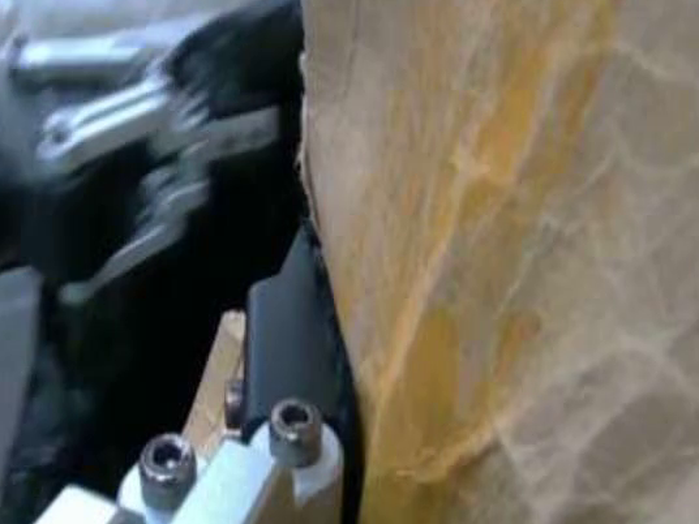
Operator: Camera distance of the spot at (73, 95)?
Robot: around 22 centimeters
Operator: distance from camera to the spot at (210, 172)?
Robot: around 24 centimeters
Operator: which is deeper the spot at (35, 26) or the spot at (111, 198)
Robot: the spot at (35, 26)
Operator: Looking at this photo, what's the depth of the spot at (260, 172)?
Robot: around 25 centimeters
